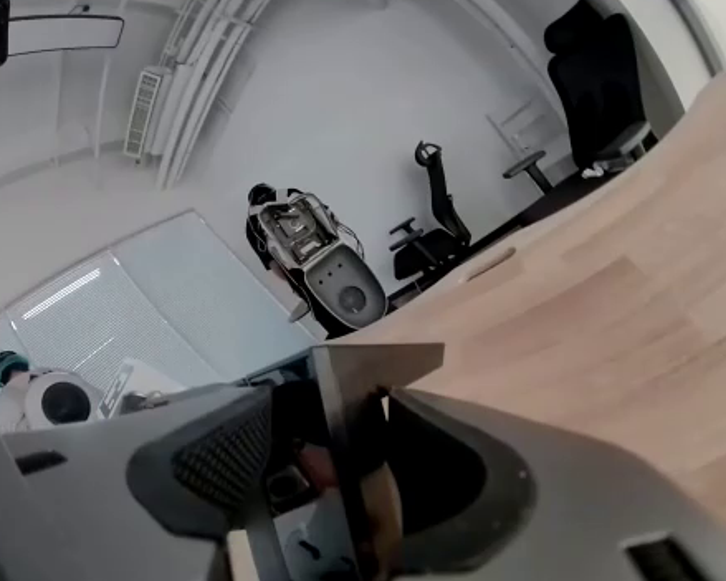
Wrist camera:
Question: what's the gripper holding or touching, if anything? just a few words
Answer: a grey, open box-like object

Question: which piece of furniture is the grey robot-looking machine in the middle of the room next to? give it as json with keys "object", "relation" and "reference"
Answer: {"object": "grey machine", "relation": "next to", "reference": "black office chair"}

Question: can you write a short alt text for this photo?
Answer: a tilted wide-angle view from a robot gripper in a white-walled room with office furniture and a wood-look surface.

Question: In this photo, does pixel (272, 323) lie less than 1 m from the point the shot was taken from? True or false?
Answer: false

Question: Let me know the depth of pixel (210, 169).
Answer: Pixel (210, 169) sits about 2.29 m away.

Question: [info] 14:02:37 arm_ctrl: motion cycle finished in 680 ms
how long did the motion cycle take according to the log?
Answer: the motion cycle took 680 ms.

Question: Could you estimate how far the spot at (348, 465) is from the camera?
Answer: Approximately 0.08 m.

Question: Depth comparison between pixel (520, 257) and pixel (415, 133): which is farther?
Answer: That's pixel (415, 133).

